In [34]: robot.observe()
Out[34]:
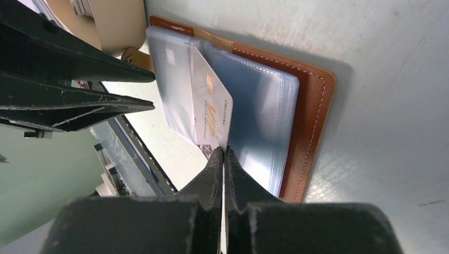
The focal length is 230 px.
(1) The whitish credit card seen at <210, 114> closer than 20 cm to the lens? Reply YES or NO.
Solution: YES
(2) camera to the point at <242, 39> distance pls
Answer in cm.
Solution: It's 12.4 cm away.
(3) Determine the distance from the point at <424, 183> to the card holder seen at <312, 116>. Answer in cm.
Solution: About 4.9 cm apart.
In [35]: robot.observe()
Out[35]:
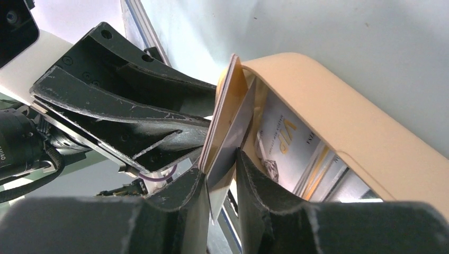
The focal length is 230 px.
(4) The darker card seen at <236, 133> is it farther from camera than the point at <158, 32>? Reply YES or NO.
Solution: NO
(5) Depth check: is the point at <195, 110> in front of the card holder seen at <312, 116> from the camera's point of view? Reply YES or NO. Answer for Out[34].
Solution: NO
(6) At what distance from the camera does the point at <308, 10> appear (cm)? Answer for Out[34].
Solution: The camera is 9.2 cm from the point at <308, 10>.
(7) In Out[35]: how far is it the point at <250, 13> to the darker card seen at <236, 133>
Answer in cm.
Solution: Just about 8.9 cm.
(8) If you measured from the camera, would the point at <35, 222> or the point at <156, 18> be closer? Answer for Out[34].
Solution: It's the point at <156, 18>.
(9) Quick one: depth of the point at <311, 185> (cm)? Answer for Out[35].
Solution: Close to 14.2 cm.
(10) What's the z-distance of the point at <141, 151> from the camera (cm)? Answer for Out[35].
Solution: I'd estimate 17.2 cm.
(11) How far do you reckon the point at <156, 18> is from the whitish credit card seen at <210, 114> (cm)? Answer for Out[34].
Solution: It's about 9.1 cm.
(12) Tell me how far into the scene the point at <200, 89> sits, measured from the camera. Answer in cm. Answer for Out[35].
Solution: About 17.3 cm from the camera.
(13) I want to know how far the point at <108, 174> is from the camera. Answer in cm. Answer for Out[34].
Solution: Close to 104.3 cm.
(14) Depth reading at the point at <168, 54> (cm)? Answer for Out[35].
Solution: It's 36.4 cm away.
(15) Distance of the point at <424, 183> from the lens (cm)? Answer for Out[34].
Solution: Close to 8.7 cm.
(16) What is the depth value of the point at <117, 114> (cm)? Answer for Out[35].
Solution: I'd estimate 14.7 cm.
